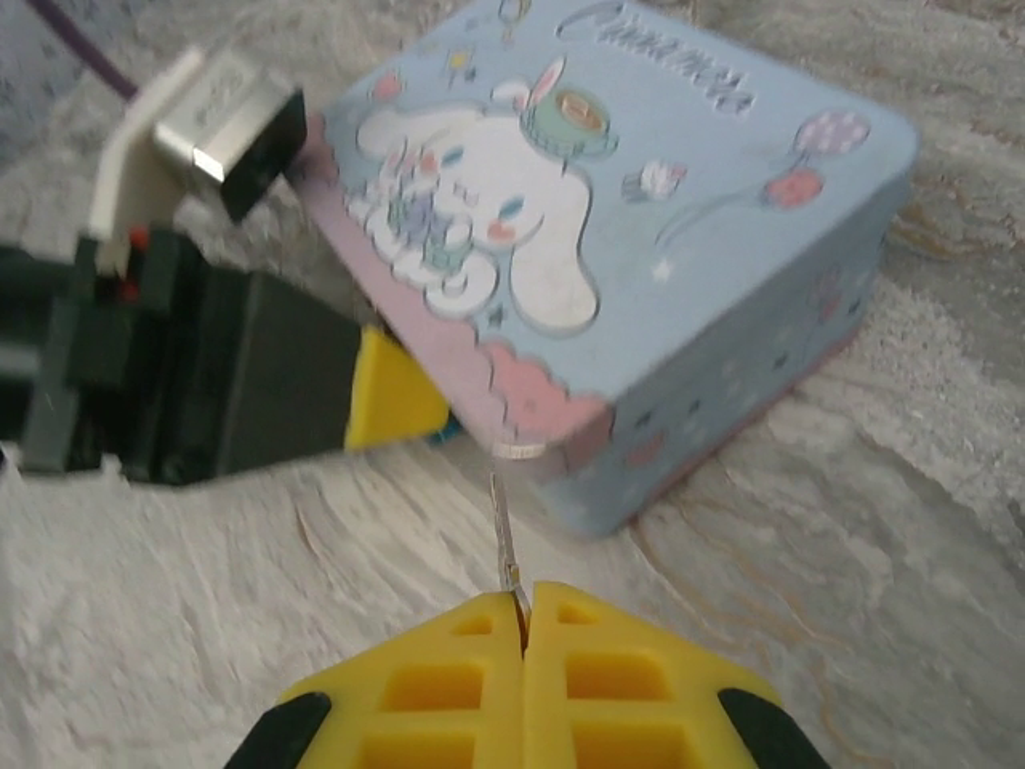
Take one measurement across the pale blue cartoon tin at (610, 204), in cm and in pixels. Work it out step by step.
Real size ~ 12.6 cm
Edge pixels: (420, 361), (781, 65)
Apparent size = sqrt((781 - 420)**2 + (361 - 65)**2) = 467 px
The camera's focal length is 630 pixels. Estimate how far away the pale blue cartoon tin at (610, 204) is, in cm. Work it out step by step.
Depth = focal length * real size / apparent size = 630 * 12.6 / 467 = 17.0 cm
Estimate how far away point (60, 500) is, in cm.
30.5
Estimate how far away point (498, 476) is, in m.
0.226
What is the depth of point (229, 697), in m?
0.224
